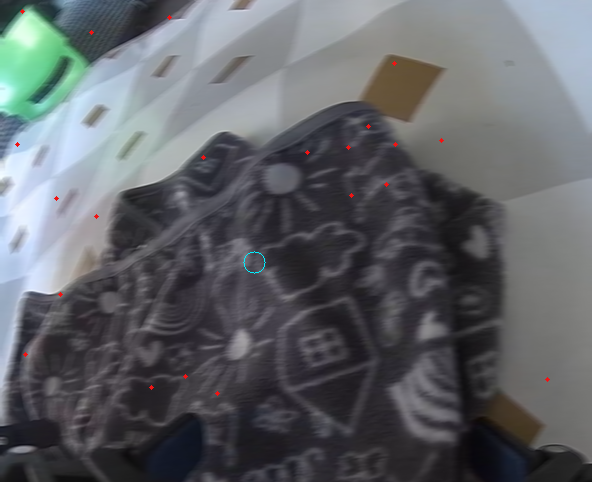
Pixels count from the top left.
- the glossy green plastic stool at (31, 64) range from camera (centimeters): 81.3
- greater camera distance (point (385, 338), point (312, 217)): point (312, 217)
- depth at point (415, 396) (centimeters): 12.7
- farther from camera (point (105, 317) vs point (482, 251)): point (105, 317)
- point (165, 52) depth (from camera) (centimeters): 64.7
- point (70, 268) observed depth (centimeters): 42.8
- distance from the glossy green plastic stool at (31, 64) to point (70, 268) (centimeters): 70.7
